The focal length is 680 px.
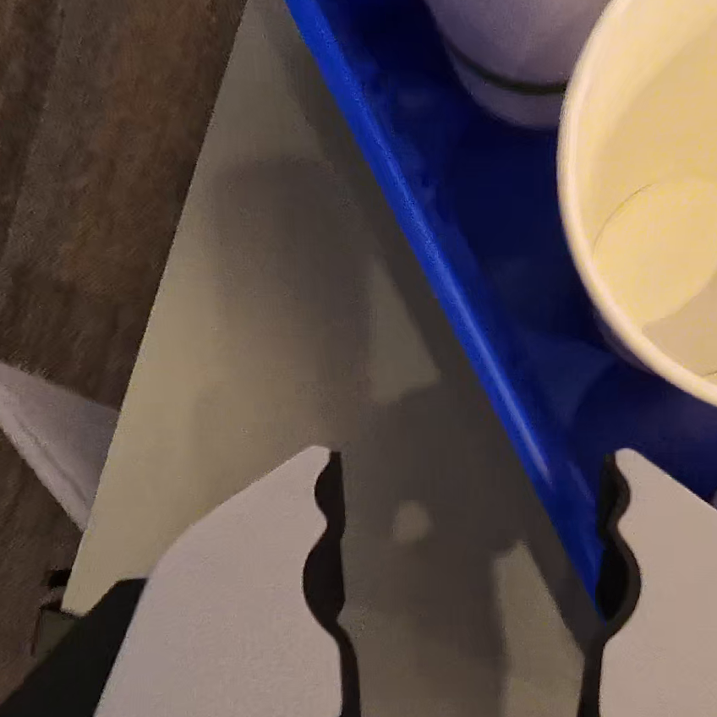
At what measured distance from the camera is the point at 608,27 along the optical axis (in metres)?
0.12

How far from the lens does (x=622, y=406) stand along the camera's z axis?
0.714ft

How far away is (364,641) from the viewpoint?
0.764 feet

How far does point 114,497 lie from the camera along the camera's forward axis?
0.26m

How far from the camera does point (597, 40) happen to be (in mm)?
123

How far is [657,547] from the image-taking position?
90mm

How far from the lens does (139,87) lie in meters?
1.11

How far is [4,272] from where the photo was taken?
3.739ft
